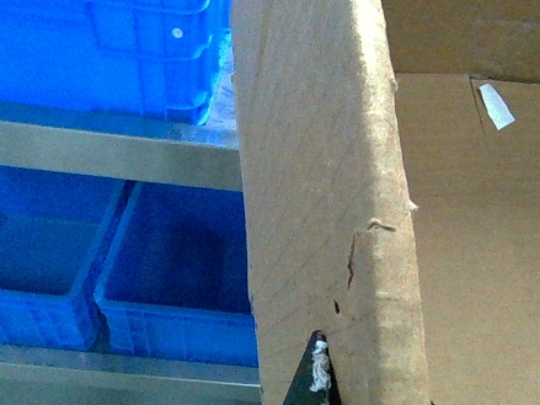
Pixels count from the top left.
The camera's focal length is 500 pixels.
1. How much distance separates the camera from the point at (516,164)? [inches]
~12 inches
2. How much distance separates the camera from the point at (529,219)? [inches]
~12 inches
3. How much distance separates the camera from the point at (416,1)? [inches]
~10 inches
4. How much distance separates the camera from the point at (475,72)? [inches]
~13 inches
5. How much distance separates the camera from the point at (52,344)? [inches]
~34 inches
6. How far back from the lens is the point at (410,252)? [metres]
~0.06 metres
